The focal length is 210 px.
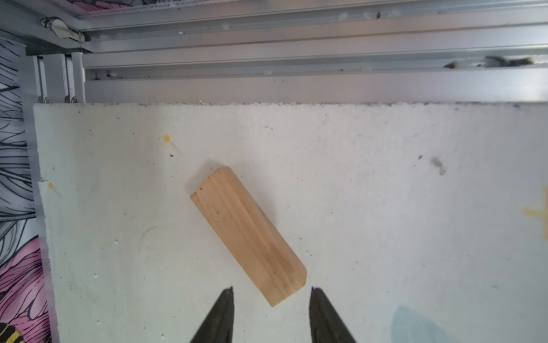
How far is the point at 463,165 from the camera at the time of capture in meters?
0.105

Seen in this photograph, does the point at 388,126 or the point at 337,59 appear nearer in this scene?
the point at 388,126

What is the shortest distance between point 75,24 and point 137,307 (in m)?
0.242

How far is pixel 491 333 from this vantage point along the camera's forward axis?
0.108m

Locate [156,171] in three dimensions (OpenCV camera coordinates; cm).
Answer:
(-7.9, 0.0, 14.3)

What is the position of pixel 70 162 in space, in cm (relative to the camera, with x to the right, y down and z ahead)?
(-15.4, -0.7, 15.8)

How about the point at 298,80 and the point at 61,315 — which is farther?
the point at 61,315

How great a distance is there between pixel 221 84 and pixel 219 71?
11 millimetres

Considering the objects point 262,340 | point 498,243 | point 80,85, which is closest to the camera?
point 498,243

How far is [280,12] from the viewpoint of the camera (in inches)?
6.50

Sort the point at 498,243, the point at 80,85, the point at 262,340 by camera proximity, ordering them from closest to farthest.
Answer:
the point at 498,243 < the point at 262,340 < the point at 80,85

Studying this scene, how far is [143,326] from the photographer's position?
0.158 meters

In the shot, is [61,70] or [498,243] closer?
[498,243]

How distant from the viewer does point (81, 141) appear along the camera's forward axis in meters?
0.154

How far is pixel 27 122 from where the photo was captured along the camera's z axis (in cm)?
18.3

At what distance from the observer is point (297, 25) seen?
0.164 metres

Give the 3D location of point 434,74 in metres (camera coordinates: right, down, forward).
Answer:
(0.088, -0.049, 0.119)

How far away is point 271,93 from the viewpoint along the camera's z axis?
5.44 inches

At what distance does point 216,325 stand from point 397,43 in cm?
15.5

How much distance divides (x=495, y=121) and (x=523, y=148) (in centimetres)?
1.7

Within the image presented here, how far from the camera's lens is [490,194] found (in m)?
0.103

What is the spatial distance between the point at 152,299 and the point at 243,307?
73 mm

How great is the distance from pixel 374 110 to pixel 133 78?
17.5cm
